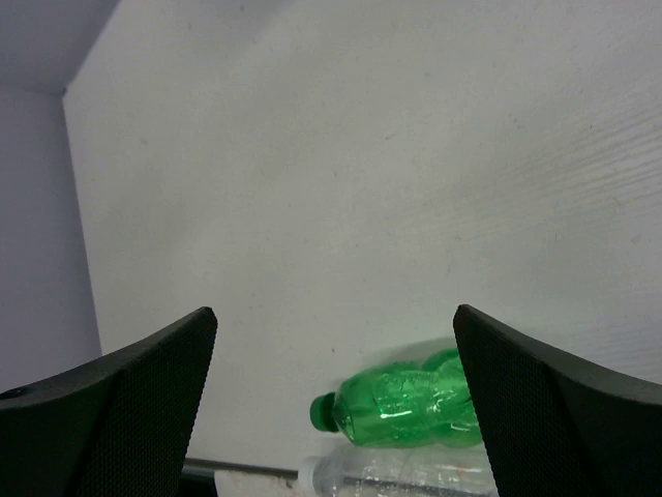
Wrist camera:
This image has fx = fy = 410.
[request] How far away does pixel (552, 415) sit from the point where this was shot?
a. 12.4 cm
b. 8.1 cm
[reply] b.
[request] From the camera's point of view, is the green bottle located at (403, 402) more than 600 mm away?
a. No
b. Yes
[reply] a.
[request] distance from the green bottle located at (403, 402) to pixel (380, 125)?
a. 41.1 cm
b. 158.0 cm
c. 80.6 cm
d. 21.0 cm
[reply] d.
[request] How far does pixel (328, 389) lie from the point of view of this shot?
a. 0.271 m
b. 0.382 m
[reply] b.
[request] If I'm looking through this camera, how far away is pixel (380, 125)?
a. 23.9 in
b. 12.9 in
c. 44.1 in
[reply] b.
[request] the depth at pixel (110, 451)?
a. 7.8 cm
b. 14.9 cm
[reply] a.
